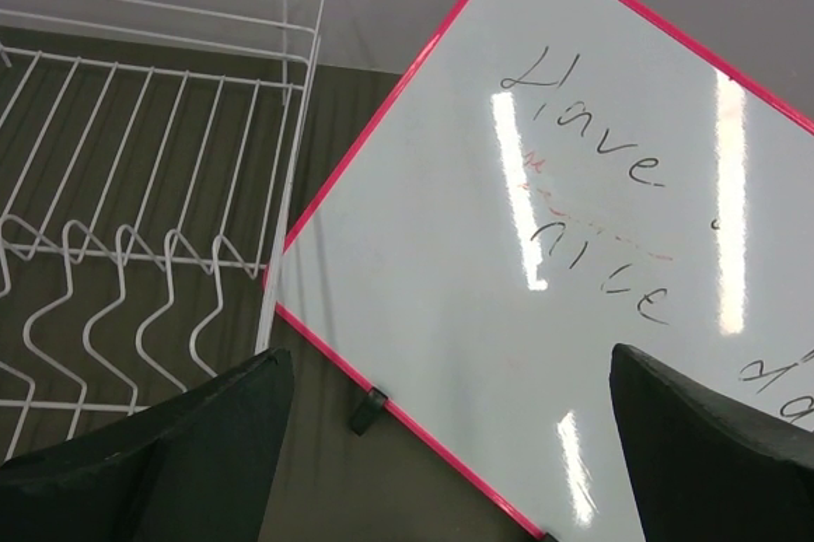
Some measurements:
From fingertips to the whiteboard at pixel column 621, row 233, what's the distance? -> 22.1 cm
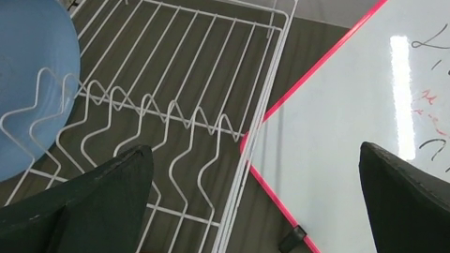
From fingertips to the rack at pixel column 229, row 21, what's the distance? -> 44.2 cm
